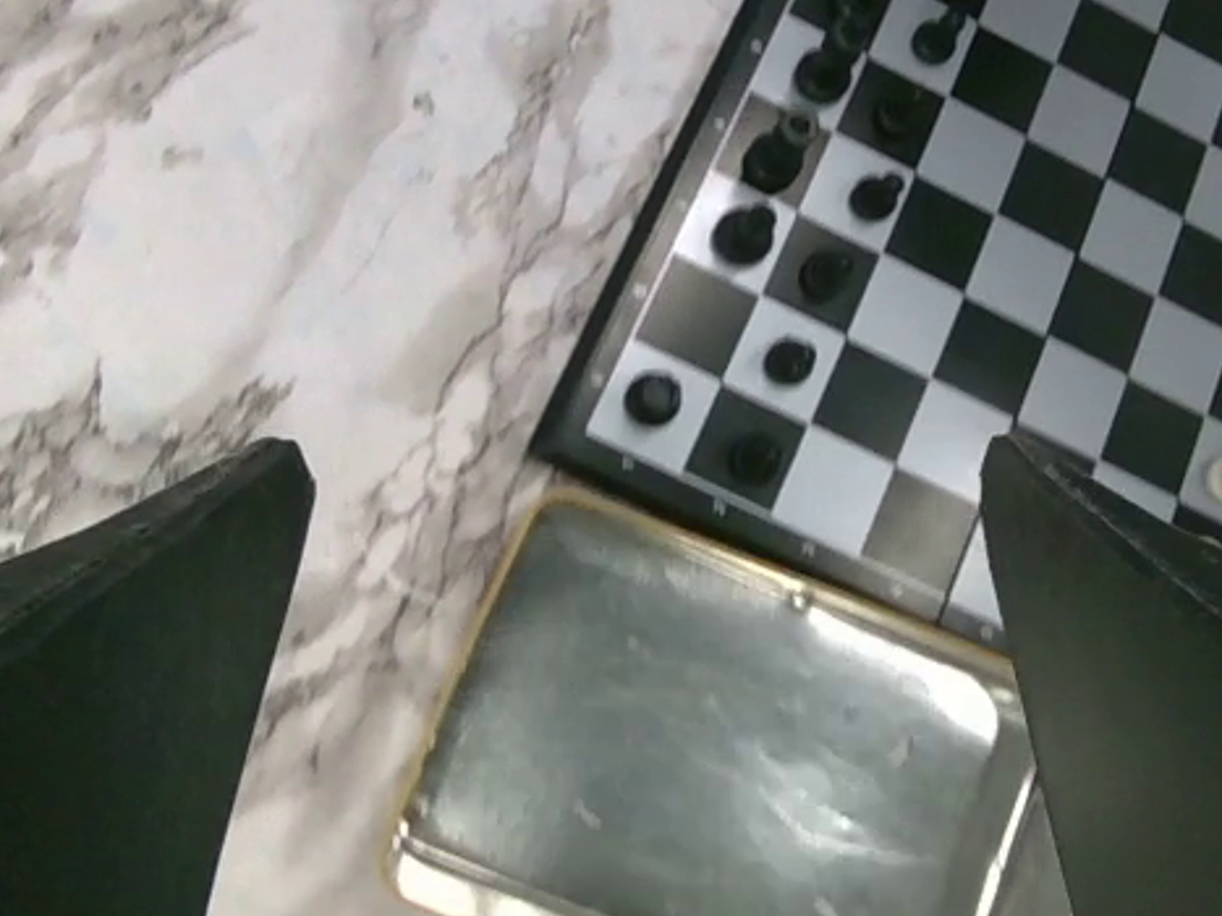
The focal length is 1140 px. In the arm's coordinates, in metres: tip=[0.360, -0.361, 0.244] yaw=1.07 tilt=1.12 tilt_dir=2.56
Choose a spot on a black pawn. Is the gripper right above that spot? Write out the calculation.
Black pawn: at (935, 32)
Spot straight below the gripper: (554, 540)
Offset right in the image ≈ 0.126 m
Offset up in the image ≈ 0.172 m
Image right, in the arm's axes = (cos(yaw), sin(yaw)) = (cos(1.07), sin(1.07)) = (0.480, 0.877)
Image up, in the arm's axes = (-sin(yaw), cos(yaw)) = (-0.877, 0.480)
Move = offset right × image right + offset up × image up = 0.126 × (0.480, 0.877) + 0.172 × (-0.877, 0.480) = (-0.090, 0.193) m
Target = tip + move = (0.360, -0.361) + (-0.090, 0.193) = (0.270, -0.168) m
Distance to move = √((-0.090)² + 0.193²) = 0.213 m
Lined up (within 0.02 m)? 0.213 ≥ 0.02, so no
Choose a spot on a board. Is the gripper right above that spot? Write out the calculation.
Board: at (1105, 147)
Spot straight below the gripper: (554, 540)
Offset right in the image ≈ 0.190 m
Offset up in the image ≈ 0.137 m
Image right, in the arm's axes = (cos(yaw), sin(yaw)) = (cos(1.07), sin(1.07)) = (0.480, 0.877)
Image up, in the arm's axes = (-sin(yaw), cos(yaw)) = (-0.877, 0.480)
Move = offset right × image right + offset up × image up = 0.190 × (0.480, 0.877) + 0.137 × (-0.877, 0.480) = (-0.029, 0.232) m
Target = tip + move = (0.360, -0.361) + (-0.029, 0.232) = (0.331, -0.129) m
Distance to move = √((-0.029)² + 0.232²) = 0.234 m
Lined up (within 0.02 m)? 0.234 ≥ 0.02, so no
